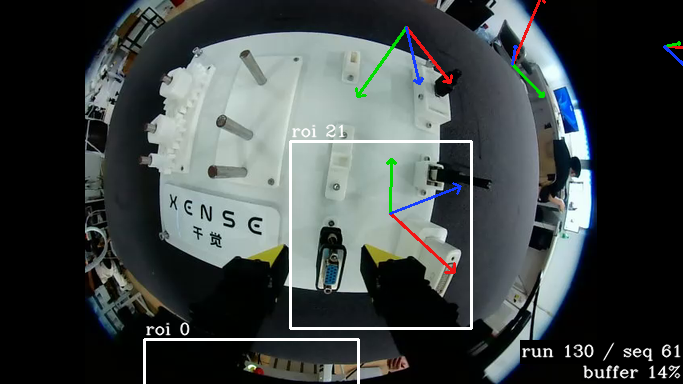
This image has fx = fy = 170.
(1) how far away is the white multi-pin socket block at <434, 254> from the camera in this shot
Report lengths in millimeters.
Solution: 95 mm
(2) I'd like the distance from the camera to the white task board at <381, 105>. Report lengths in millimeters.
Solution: 132 mm
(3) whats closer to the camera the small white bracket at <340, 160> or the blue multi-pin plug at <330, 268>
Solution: The blue multi-pin plug
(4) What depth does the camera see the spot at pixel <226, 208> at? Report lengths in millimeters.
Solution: 128 mm
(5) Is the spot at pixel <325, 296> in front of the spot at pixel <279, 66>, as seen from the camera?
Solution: No
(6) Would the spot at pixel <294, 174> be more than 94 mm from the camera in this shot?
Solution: Yes
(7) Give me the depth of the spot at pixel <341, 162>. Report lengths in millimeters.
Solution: 128 mm
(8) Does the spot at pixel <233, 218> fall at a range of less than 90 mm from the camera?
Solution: No
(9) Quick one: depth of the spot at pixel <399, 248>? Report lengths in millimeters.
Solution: 137 mm
